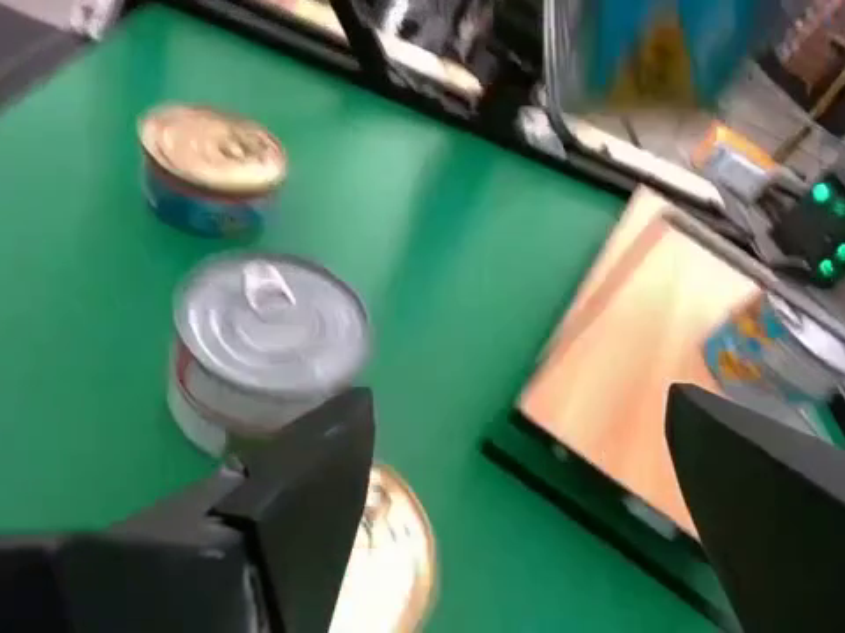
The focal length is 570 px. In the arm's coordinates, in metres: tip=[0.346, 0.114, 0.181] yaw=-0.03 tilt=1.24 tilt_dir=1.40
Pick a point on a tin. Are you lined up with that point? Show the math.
Tin: at (271, 349)
Going straight down, the gripper lands: below the picture
Offset right in the picture ≈ -0.053 m
Offset up in the picture ≈ 0.107 m
Picture right, in the arm's axes = (cos(yaw), sin(yaw)) = (cos(-0.03), sin(-0.03)) = (1.000, -0.030)
Picture up, in the arm's axes = (-sin(yaw), cos(yaw)) = (0.030, 1.000)
Move = offset right × picture right + offset up × picture up = -0.053 × (1.000, -0.030) + 0.107 × (0.030, 1.000) = (-0.050, 0.109) m
Target = tip + move = (0.346, 0.114) + (-0.050, 0.109) = (0.296, 0.223) m
Length of the move = √((-0.050)² + 0.109²) = 0.120 m
Lined up (within 0.02 m)? 0.120 ≥ 0.02, so no
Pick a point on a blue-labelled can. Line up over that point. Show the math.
Blue-labelled can: at (771, 352)
Going straight down, the gripper lands: below the picture
Offset right in the picture ≈ 0.251 m
Offset up in the picture ≈ 0.201 m
Picture right, in the arm's axes = (cos(yaw), sin(yaw)) = (cos(-0.03), sin(-0.03)) = (1.000, -0.030)
Picture up, in the arm's axes = (-sin(yaw), cos(yaw)) = (0.030, 1.000)
Move = offset right × picture right + offset up × picture up = 0.251 × (1.000, -0.030) + 0.201 × (0.030, 1.000) = (0.257, 0.193) m
Target = tip + move = (0.346, 0.114) + (0.257, 0.193) = (0.603, 0.307) m
Length of the move = √(0.257² + 0.193²) = 0.321 m
Already lined up (within 0.02 m)? 0.321 ≥ 0.02, so no
